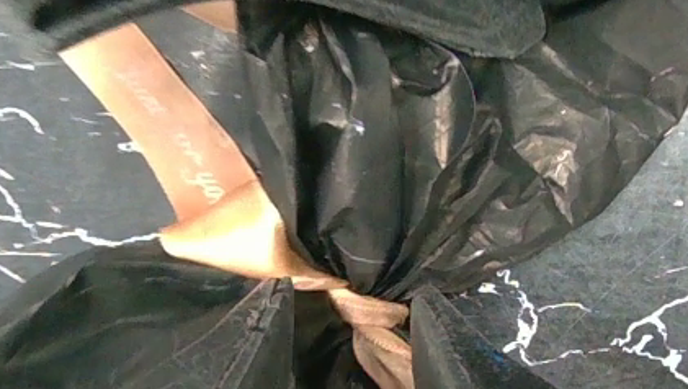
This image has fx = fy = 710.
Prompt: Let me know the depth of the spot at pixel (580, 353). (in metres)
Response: 0.189 m.

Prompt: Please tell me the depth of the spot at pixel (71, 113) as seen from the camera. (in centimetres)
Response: 23.1 cm.

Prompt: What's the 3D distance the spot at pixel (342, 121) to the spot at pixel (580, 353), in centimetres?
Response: 9.7 cm.

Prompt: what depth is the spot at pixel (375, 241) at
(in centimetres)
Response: 15.3 cm.

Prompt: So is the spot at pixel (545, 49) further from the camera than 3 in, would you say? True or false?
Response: True.

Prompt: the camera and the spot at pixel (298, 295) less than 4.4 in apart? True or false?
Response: False.

